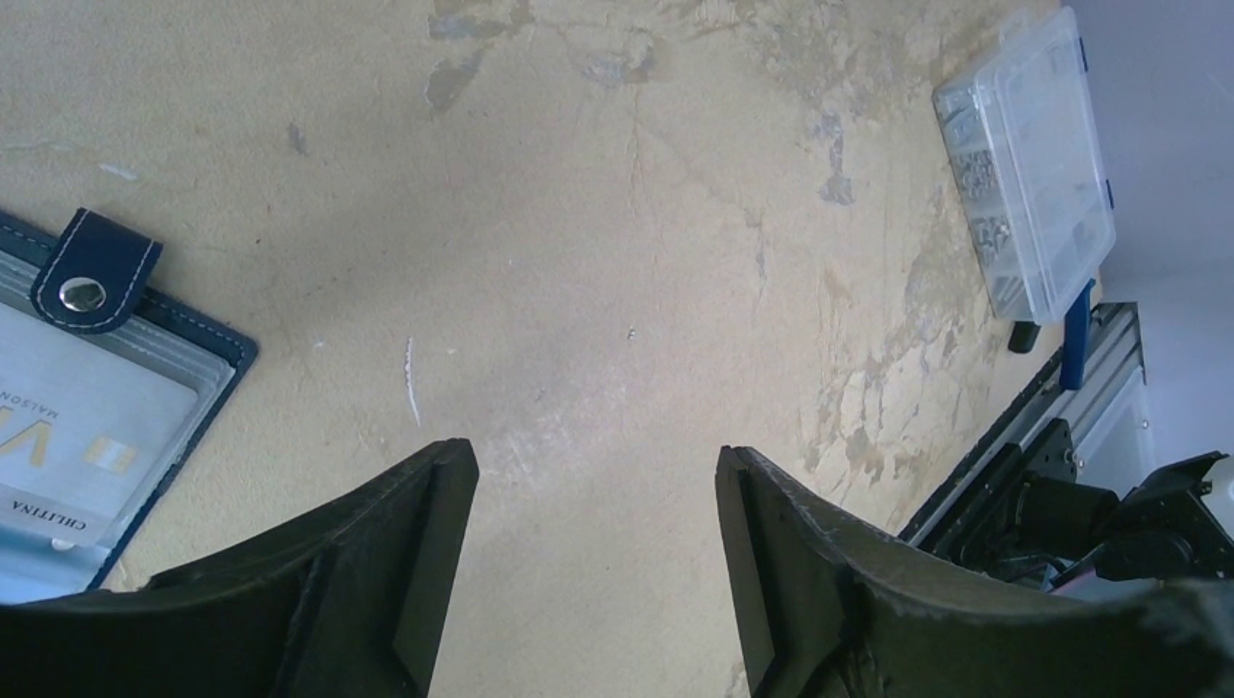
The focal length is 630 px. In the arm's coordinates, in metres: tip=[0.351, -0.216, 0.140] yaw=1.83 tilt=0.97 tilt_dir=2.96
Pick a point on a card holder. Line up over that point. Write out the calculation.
Card holder: pixel (121, 367)
Spot straight below the gripper: (439, 411)
Offset right in the image ≈ -0.101 m
Offset up in the image ≈ 0.020 m
Image right, in the arm's axes = (cos(yaw), sin(yaw)) = (cos(1.83), sin(1.83)) = (-0.256, 0.967)
Image up, in the arm's axes = (-sin(yaw), cos(yaw)) = (-0.967, -0.256)
Move = offset right * image right + offset up * image up = -0.101 * (-0.256, 0.967) + 0.020 * (-0.967, -0.256) = (0.007, -0.103) m
Target = tip + move = (0.351, -0.216) + (0.007, -0.103) = (0.358, -0.319) m
Distance to move = sqrt(0.007^2 + (-0.103)^2) = 0.103 m
Already lined up (within 0.02 m)? 0.103 >= 0.02, so no
